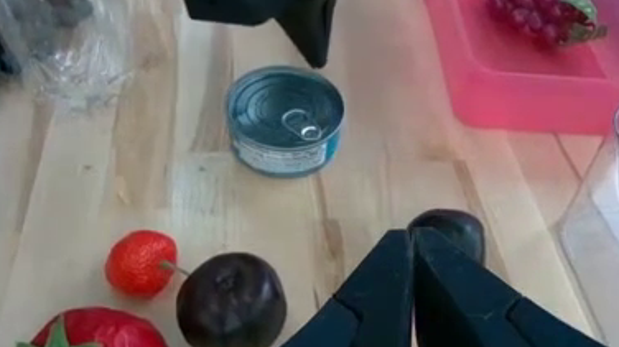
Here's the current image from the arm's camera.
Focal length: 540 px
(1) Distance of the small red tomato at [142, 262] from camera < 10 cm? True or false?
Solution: False
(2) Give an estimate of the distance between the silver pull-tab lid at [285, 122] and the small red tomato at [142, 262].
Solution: The silver pull-tab lid at [285, 122] and the small red tomato at [142, 262] sit about 13.4 cm from each other.
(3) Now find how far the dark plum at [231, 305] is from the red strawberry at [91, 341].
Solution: The distance from the red strawberry at [91, 341] to the dark plum at [231, 305] is 6.4 cm.
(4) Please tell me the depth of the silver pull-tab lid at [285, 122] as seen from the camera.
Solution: From where the picture was taken, the silver pull-tab lid at [285, 122] is about 38.2 cm away.
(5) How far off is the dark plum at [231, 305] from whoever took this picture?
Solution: The distance from the camera to the dark plum at [231, 305] is 27.6 cm.
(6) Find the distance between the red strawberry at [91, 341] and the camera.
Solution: In camera coordinates, the red strawberry at [91, 341] has a depth of 24.9 cm.
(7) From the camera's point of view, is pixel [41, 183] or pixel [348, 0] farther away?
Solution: Of pixel [348, 0] and pixel [41, 183], the more remote from the camera is pixel [348, 0].
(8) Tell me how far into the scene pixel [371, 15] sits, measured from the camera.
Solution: The camera is separated from pixel [371, 15] by 52.5 cm.
